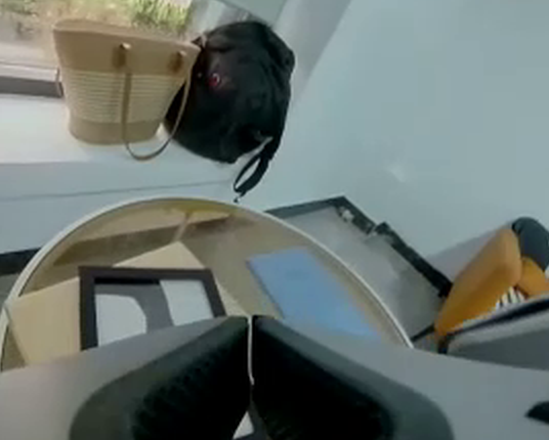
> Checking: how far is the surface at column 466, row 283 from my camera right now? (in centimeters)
142.8 centimeters
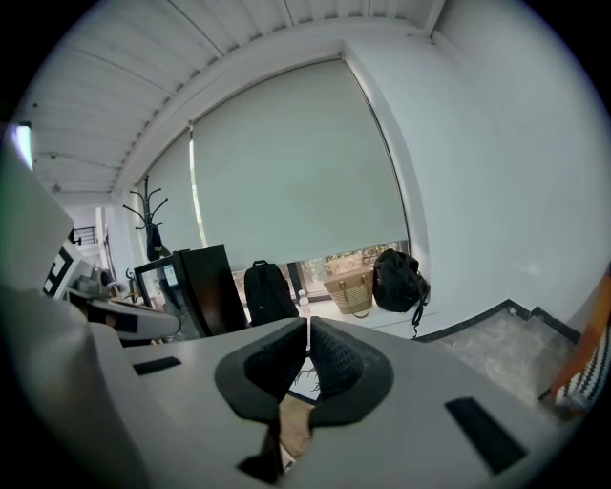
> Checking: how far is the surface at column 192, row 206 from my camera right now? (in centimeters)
128.9 centimeters
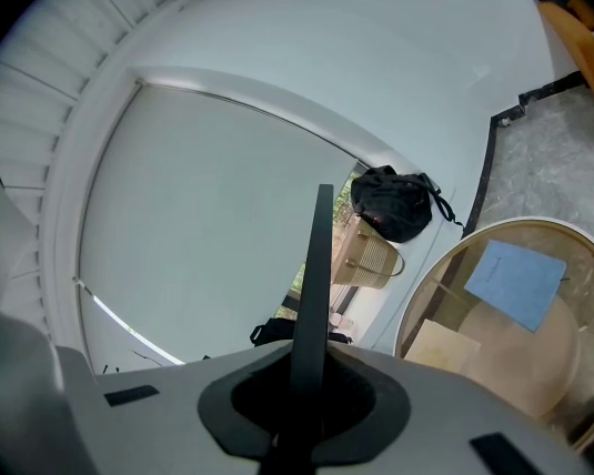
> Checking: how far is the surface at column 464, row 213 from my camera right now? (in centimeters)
71.1 centimeters
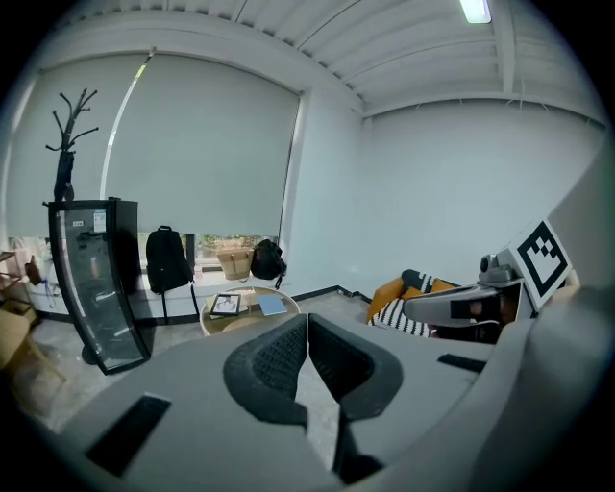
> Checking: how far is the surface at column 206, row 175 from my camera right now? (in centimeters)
109.8 centimeters
